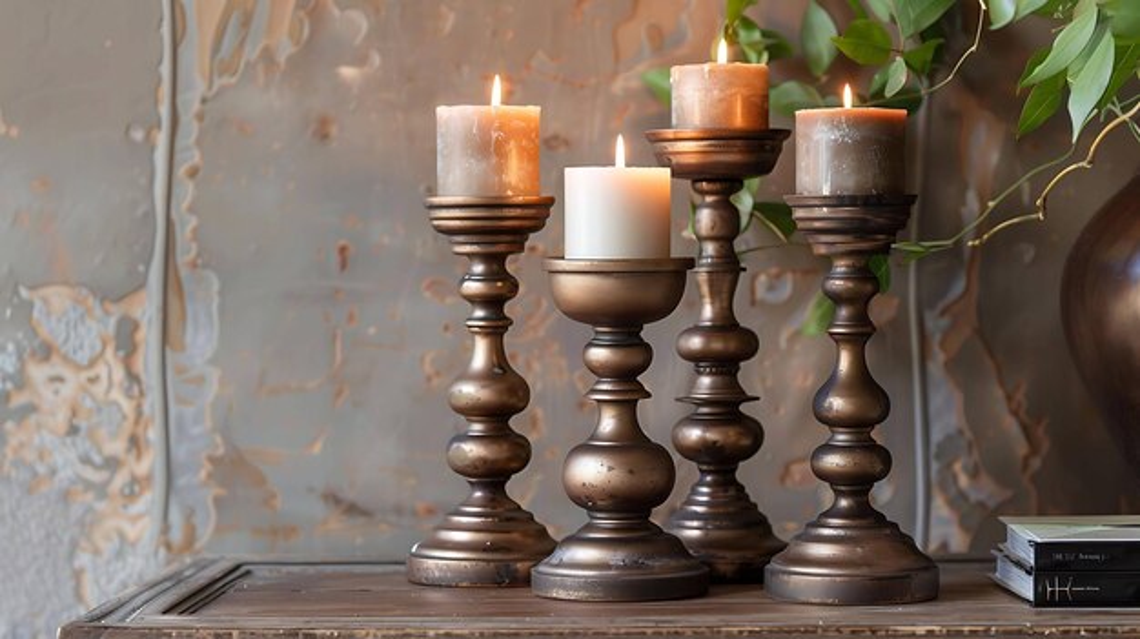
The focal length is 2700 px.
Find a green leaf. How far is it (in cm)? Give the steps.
Position in the image: (1089, 82)
Edge pixels: (1073, 141), (1109, 31)
Span in pixels = √((1109 - 1073)² + (141 - 31)²) = 116 px
True span ≈ 7.8 cm
Distance = focal length × true span / span in pixels = 2700 × 7.8 / 116 = 181.6 cm
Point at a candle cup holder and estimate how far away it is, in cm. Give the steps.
Position in the image: (720, 355)
Edge pixels: (712, 130), (723, 578)
Span in pixels = √((723 - 712)² + (578 - 130)²) = 448 px
True span ≈ 33.0 cm
Distance = focal length × true span / span in pixels = 2700 × 33.0 / 448 = 198.9 cm
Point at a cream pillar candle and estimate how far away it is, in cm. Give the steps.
Position in the image: (618, 212)
Edge pixels: (567, 210), (669, 212)
Span in pixels = √((669 - 567)² + (212 - 210)²) = 102 px
True span ≈ 7.1 cm
Distance = focal length × true span / span in pixels = 2700 × 7.1 / 102 = 187.9 cm
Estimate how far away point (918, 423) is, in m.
2.205
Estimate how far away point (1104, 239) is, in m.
1.978
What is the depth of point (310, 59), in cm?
219.5
